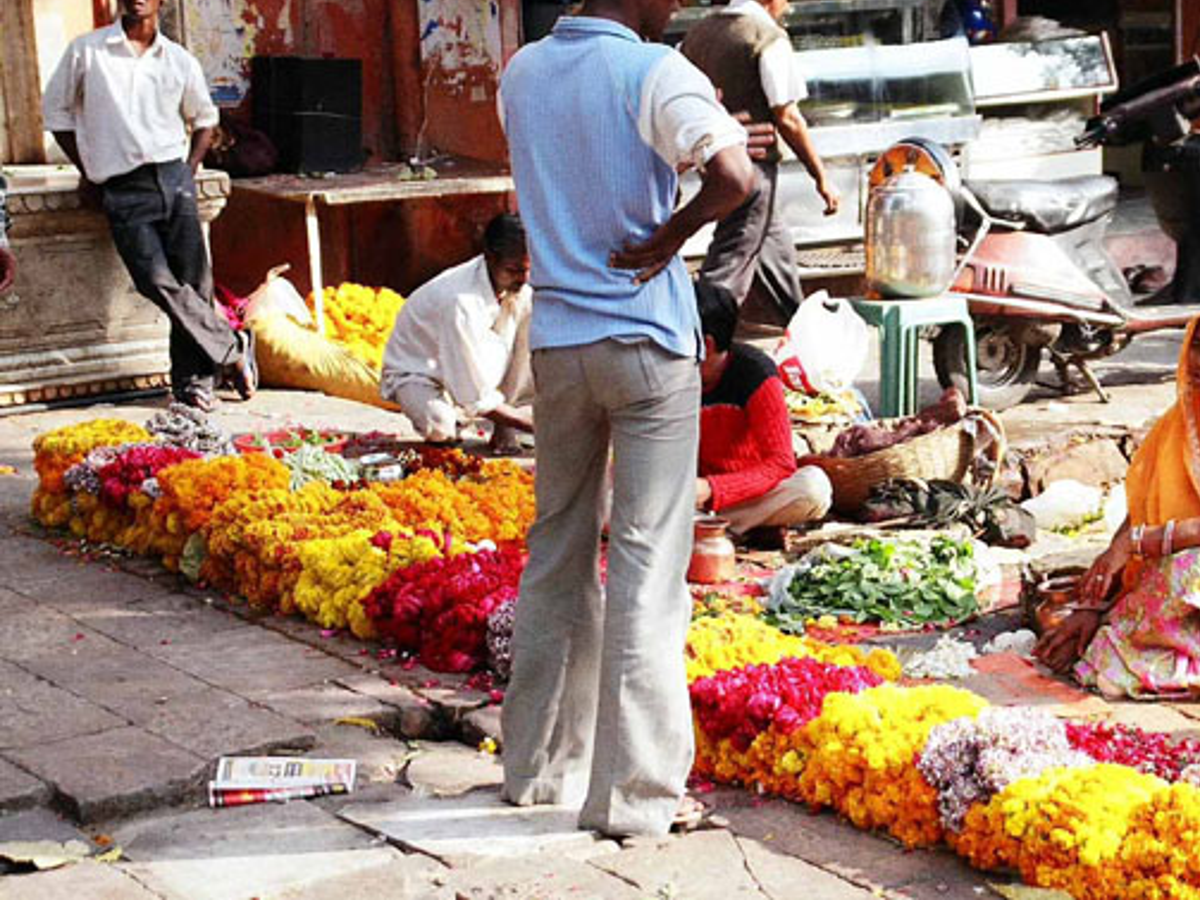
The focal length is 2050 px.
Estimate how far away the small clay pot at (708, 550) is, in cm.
681.2
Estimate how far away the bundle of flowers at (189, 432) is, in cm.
783.6
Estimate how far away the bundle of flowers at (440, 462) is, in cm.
776.6
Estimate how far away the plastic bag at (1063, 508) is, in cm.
786.3
